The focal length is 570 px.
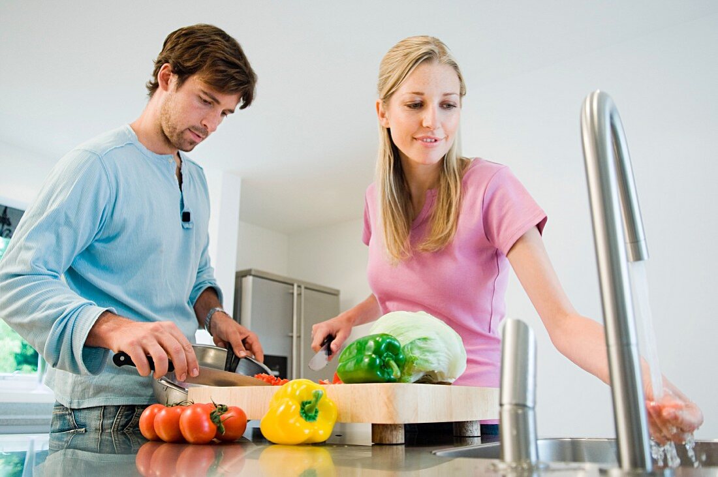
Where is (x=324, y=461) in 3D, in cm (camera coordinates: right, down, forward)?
(-4, 26, 66)

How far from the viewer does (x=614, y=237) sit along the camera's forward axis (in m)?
0.42

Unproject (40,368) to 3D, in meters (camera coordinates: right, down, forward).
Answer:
(-2.22, 0.91, 3.99)

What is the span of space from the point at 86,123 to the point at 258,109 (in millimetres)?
1202

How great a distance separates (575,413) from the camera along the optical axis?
8.91ft

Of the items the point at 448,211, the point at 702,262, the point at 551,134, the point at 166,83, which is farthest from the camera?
the point at 551,134

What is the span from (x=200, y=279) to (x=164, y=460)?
89cm

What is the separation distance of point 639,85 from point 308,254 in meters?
3.88

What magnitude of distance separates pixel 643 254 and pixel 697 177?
100 inches

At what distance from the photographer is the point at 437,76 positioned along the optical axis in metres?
1.26

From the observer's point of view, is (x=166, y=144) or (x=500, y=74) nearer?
(x=166, y=144)

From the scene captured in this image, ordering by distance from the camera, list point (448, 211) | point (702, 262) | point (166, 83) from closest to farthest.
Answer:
point (448, 211), point (166, 83), point (702, 262)

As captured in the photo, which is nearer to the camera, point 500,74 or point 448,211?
point 448,211

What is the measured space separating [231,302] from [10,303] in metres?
3.48

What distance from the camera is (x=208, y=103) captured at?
152 centimetres

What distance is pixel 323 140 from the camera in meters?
4.13

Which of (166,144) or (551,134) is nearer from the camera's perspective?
(166,144)

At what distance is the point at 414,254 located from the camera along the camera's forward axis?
130 cm

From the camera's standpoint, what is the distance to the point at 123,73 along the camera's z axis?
328 centimetres

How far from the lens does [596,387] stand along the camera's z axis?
2.70 m

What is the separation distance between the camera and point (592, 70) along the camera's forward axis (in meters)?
3.05

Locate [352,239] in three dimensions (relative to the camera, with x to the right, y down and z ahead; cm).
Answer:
(-7, 1, 578)

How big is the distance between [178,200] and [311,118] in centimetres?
255
